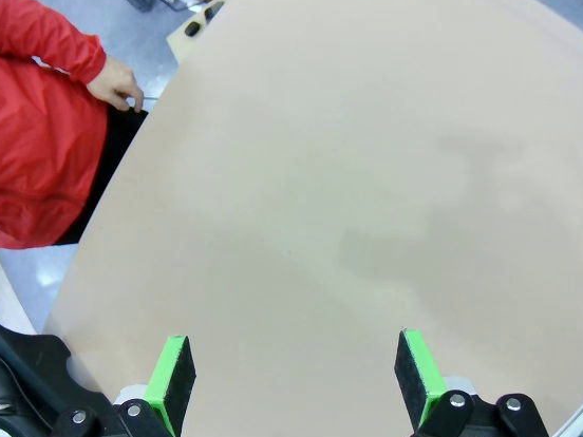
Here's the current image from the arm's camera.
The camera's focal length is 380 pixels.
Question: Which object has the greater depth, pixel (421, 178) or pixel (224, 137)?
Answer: pixel (224, 137)

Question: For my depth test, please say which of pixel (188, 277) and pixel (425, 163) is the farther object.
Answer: pixel (188, 277)

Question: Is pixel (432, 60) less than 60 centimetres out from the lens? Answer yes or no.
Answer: yes

